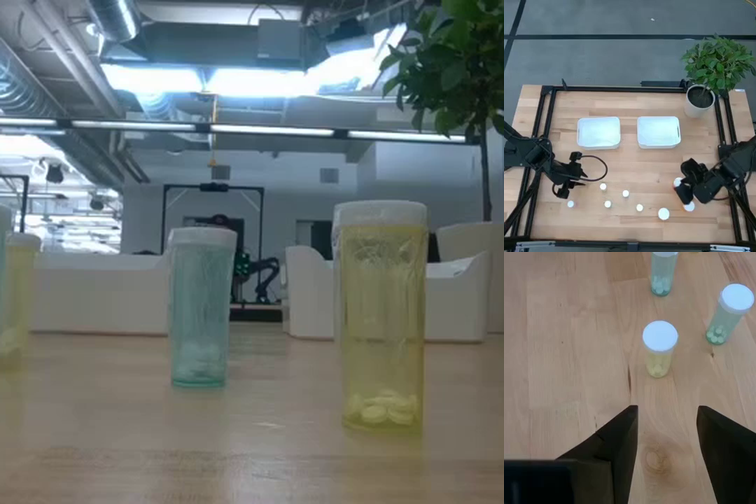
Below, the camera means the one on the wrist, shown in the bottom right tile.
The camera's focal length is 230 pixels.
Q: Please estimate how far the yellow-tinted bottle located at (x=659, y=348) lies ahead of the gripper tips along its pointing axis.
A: 7.3cm forward.
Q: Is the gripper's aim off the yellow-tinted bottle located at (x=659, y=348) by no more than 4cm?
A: Yes
